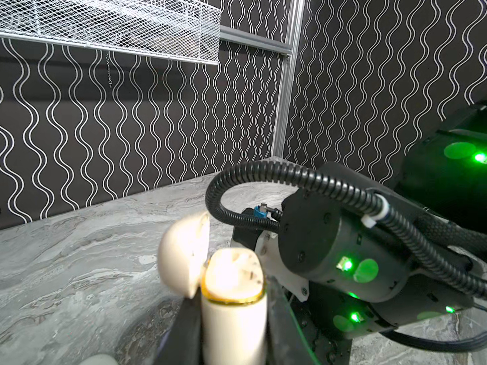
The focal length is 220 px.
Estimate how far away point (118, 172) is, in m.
0.57
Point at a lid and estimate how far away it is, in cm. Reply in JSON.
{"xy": [184, 246], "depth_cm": 7.4}
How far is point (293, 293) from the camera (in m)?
0.18
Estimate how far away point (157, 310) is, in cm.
8.0
